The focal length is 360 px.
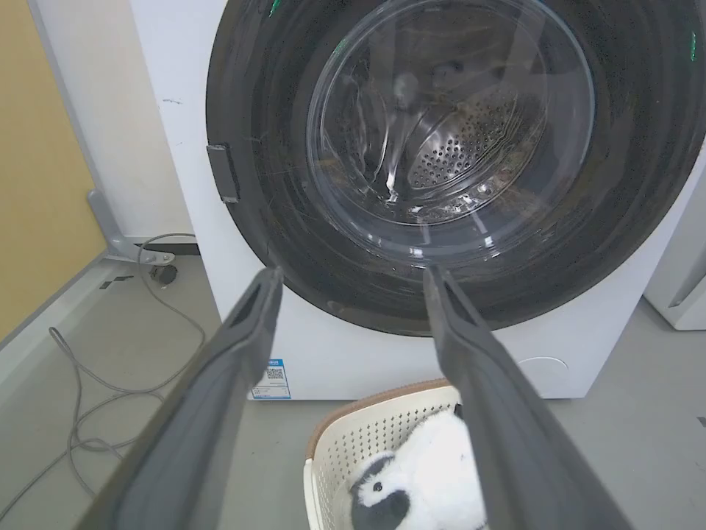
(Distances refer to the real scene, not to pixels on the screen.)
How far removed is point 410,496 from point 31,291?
91.7 cm

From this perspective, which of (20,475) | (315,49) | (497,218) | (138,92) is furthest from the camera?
(138,92)

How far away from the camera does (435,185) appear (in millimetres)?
463

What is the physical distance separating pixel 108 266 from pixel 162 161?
38.1 centimetres

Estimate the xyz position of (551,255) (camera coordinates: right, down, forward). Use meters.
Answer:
(0.237, -0.011, 0.424)

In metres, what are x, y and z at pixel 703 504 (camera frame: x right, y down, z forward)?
(0.528, 0.362, 0.500)

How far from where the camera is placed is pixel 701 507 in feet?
1.631

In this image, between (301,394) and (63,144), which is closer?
(301,394)

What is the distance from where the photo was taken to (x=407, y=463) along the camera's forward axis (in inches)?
18.89

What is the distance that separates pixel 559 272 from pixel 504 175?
0.449 feet

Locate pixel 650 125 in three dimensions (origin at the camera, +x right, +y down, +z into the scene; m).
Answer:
(0.291, -0.136, 0.331)

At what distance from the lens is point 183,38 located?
0.335 metres

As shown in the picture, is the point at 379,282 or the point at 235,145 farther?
the point at 379,282

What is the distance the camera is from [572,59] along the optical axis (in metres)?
0.343

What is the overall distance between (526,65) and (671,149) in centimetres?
16.6

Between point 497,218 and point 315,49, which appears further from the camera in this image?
point 497,218

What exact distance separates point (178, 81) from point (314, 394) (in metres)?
0.514

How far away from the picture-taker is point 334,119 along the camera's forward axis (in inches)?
15.90

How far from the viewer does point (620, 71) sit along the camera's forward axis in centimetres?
32.2

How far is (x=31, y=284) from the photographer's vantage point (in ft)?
2.664

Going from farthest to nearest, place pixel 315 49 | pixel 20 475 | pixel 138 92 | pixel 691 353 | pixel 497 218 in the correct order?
pixel 138 92 → pixel 691 353 → pixel 20 475 → pixel 497 218 → pixel 315 49

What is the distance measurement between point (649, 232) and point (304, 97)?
0.405 m

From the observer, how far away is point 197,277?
103.7 centimetres
